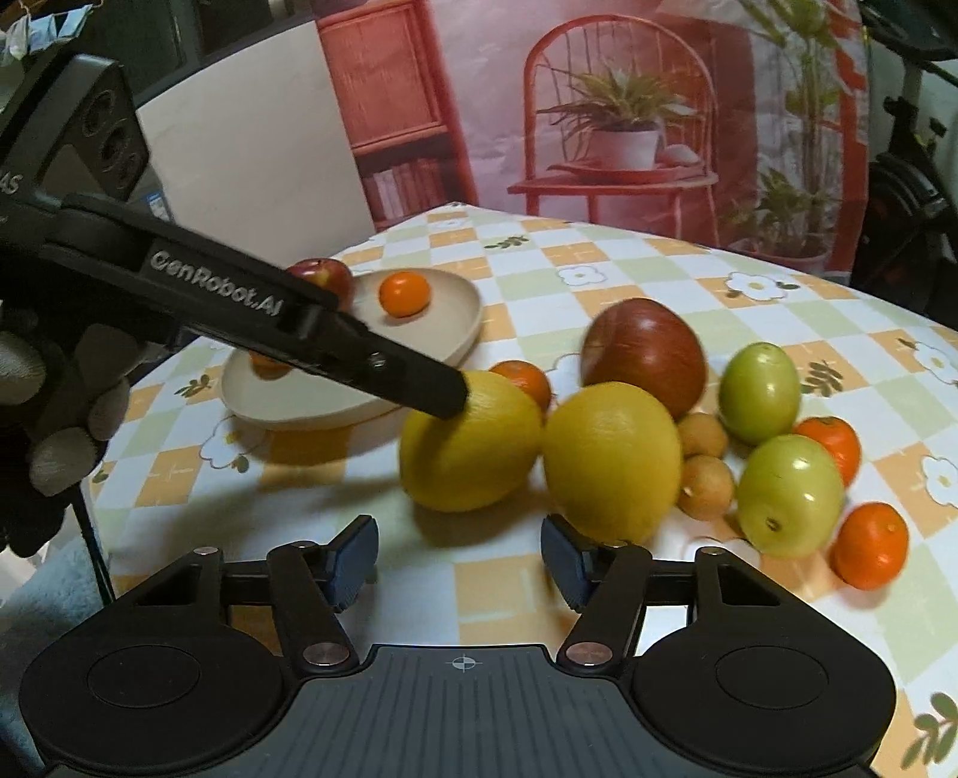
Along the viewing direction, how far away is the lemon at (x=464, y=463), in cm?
16.7 cm or so.
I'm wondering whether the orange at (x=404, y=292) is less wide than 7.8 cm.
yes
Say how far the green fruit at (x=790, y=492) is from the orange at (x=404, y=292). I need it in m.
Somewhere around 0.287 m.
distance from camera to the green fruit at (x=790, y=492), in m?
It's roughly 0.126 m from the lens.
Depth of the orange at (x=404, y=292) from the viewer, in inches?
Roughly 13.0 in.
